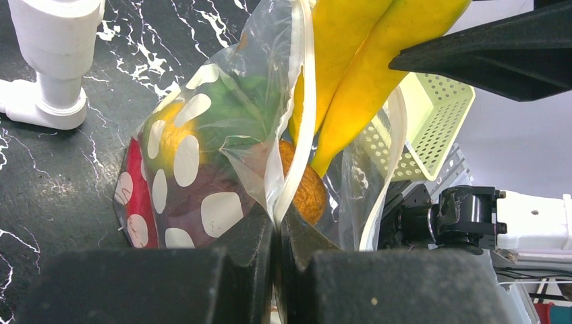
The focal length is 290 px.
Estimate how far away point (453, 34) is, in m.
0.132
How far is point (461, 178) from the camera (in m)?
0.649
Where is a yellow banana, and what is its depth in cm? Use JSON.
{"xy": [415, 20], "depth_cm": 13.2}
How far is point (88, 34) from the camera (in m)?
0.142
